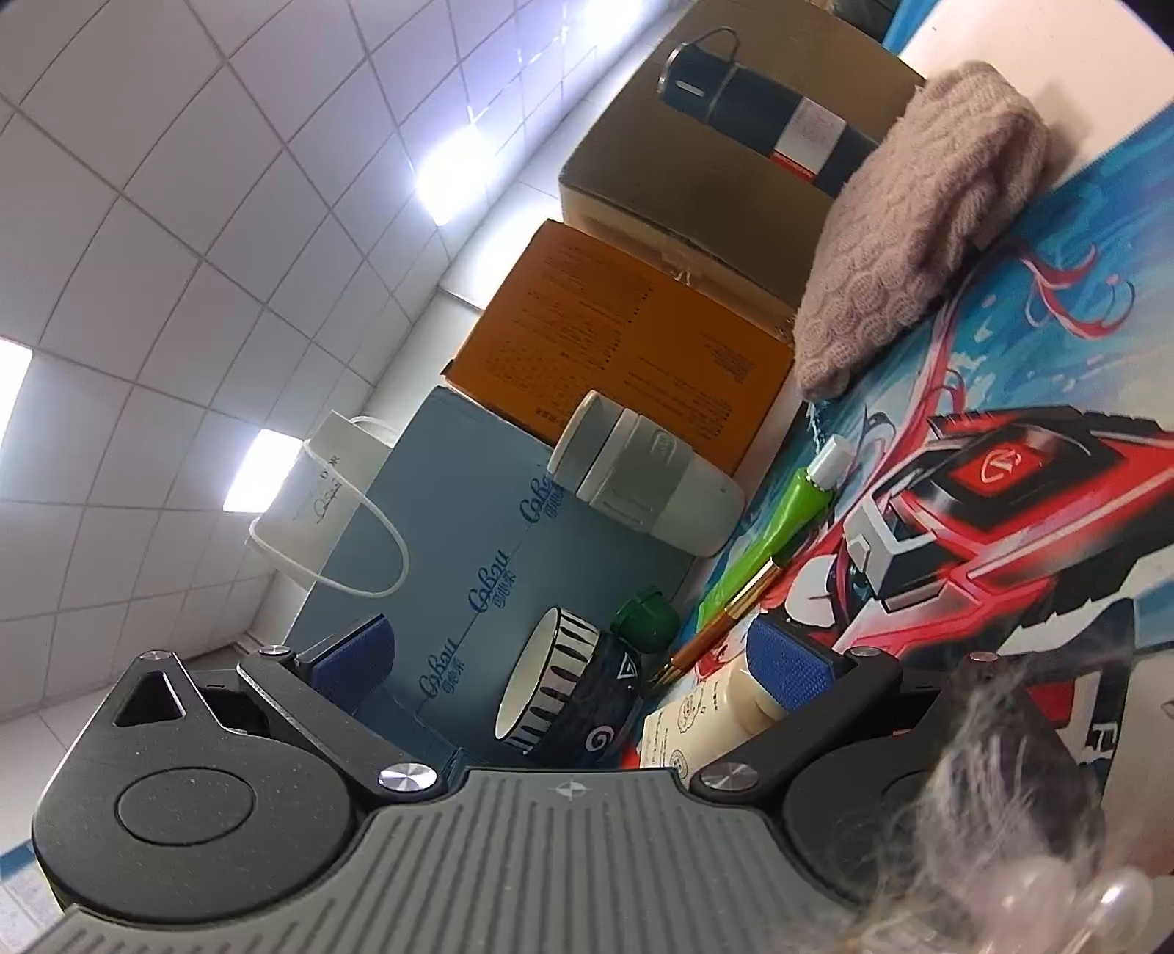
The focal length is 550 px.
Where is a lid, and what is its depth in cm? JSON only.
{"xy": [585, 435], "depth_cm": 40.6}
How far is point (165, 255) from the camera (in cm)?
157.2
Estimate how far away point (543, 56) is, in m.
3.174
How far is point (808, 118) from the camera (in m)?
0.323
